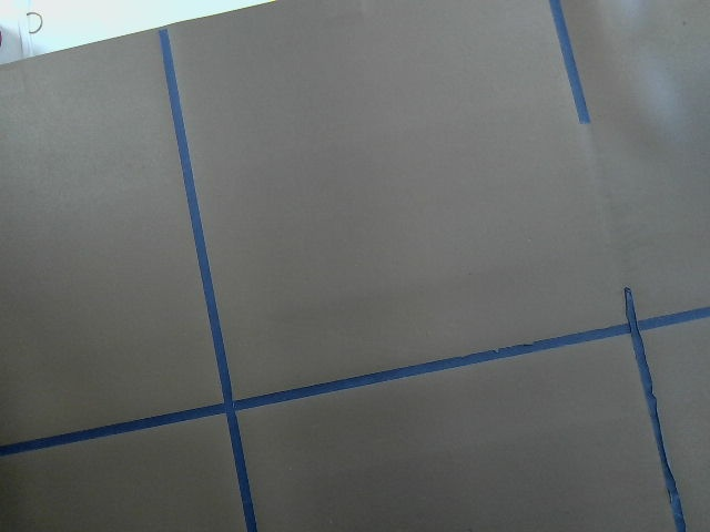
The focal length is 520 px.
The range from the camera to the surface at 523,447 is 49.2 centimeters.
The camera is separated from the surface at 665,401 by 48.9 centimeters.
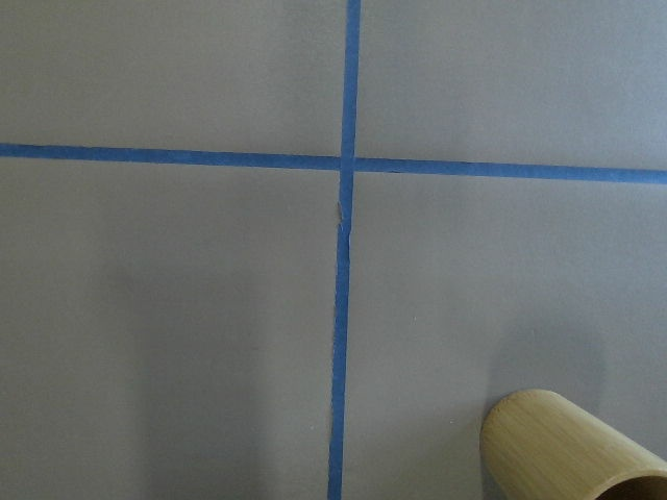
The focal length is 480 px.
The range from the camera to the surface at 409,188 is 35.9 centimeters.
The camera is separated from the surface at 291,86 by 35.7 centimeters.
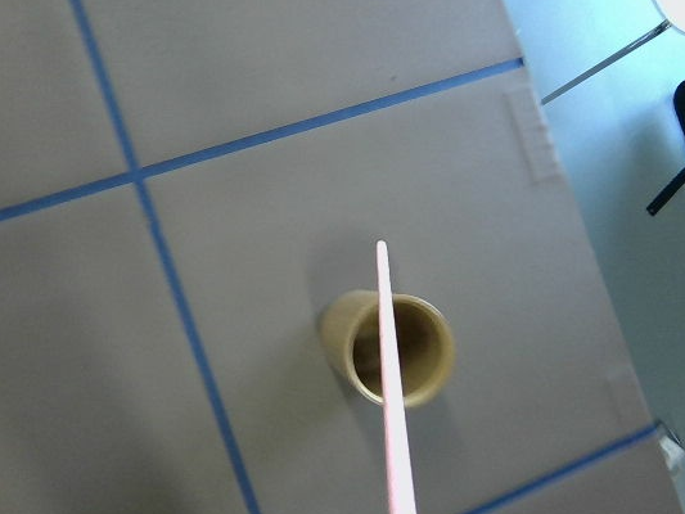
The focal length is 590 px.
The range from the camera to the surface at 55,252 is 51.6 centimeters.
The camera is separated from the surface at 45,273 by 51.4 centimeters.
